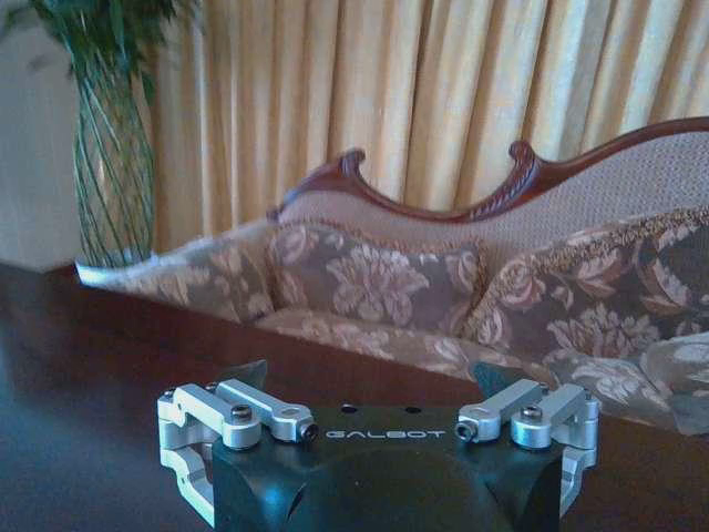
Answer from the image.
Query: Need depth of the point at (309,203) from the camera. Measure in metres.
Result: Roughly 1.624 metres.
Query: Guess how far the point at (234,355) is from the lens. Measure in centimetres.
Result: Roughly 39.5 centimetres.
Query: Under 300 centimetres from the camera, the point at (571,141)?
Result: Yep.
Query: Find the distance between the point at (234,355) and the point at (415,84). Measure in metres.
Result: Roughly 1.812 metres.
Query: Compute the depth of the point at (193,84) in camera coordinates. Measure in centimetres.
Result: Roughly 227.4 centimetres.
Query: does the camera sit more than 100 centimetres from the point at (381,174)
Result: Yep.
